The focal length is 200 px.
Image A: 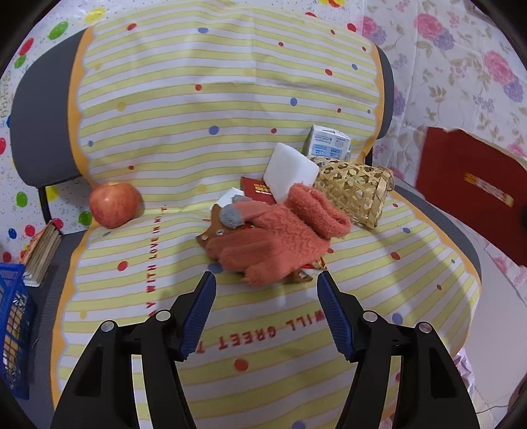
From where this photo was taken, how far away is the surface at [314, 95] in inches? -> It's roughly 11.3 inches from the lens.
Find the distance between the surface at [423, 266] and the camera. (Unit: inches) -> 8.3 inches, roughly.
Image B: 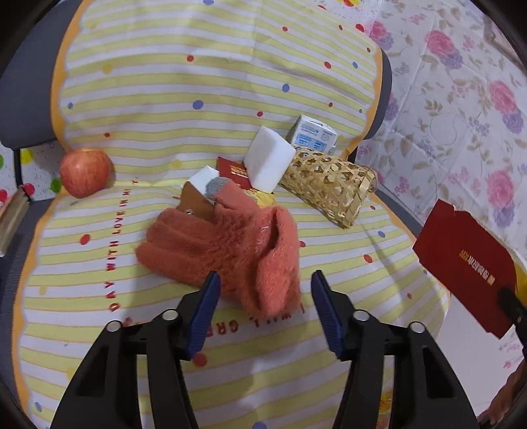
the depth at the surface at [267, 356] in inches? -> I'd estimate 4.9 inches.
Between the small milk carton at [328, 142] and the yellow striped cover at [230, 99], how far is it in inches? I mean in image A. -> I'd say 6.7 inches.
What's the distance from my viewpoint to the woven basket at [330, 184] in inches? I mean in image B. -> It's about 9.5 inches away.
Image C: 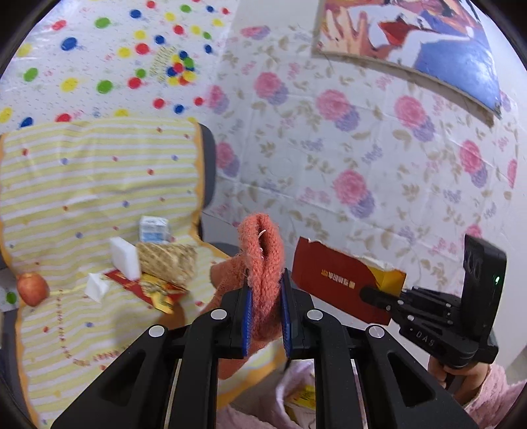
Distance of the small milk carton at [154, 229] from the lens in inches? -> I'd say 16.6 inches.
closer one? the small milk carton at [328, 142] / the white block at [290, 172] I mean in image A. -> the white block
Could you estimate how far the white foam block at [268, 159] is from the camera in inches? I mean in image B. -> That's 9.6 inches.
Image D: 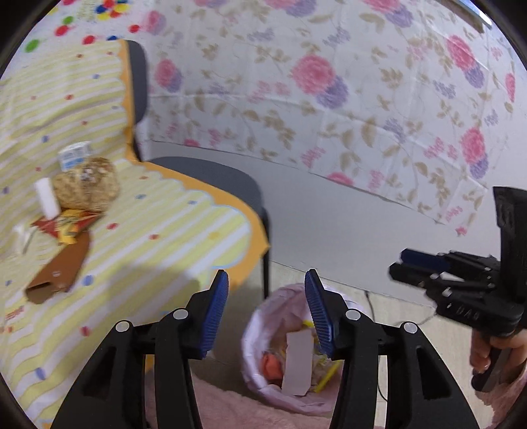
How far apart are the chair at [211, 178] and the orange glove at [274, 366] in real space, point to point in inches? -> 17.3 inches
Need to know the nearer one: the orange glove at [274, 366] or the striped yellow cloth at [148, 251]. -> the striped yellow cloth
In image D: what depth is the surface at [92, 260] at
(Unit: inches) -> It's about 6.8 inches away.
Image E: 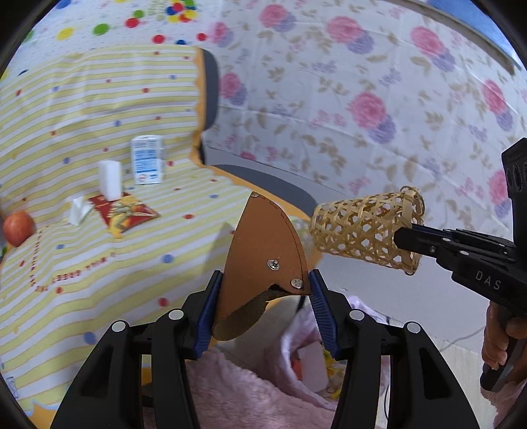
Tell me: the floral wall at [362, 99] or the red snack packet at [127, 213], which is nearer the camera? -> The red snack packet sits closer.
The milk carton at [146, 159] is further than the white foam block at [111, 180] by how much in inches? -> Looks like 3.6 inches.
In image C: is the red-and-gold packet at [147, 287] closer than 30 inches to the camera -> Yes
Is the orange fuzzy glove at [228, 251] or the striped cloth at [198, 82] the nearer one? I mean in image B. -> Should be the orange fuzzy glove.
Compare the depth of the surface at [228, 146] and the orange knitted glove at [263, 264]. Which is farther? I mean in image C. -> The surface at [228, 146].
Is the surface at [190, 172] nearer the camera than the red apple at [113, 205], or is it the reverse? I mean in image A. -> Closer: the red apple at [113, 205]
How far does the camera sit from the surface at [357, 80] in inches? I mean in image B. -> Maybe 11.5 inches.
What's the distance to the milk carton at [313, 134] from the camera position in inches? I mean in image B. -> About 11.7 inches.
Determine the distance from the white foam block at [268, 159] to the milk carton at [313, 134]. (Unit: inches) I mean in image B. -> 4.3 inches
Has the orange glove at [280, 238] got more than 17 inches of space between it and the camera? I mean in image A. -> No
